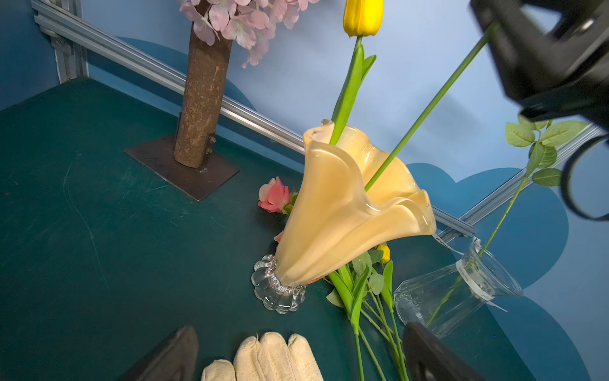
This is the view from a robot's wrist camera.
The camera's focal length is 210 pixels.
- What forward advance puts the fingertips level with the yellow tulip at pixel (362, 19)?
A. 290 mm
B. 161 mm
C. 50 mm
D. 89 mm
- B. 161 mm
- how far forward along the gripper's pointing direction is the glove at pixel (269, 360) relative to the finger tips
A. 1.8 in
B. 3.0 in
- B. 3.0 in
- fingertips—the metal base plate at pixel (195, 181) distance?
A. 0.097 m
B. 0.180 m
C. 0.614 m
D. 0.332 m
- D. 0.332 m
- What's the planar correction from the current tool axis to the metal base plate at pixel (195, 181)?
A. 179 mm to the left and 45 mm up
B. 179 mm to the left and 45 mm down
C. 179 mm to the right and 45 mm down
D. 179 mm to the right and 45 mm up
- B. 179 mm to the left and 45 mm down
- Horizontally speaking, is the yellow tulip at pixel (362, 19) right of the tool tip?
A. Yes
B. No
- A. Yes
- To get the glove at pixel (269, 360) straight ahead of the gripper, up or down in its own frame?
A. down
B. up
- A. down
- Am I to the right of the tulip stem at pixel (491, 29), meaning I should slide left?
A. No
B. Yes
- A. No
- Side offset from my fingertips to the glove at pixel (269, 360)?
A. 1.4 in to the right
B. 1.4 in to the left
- B. 1.4 in to the left
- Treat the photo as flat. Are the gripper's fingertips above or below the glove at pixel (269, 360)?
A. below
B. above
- B. above
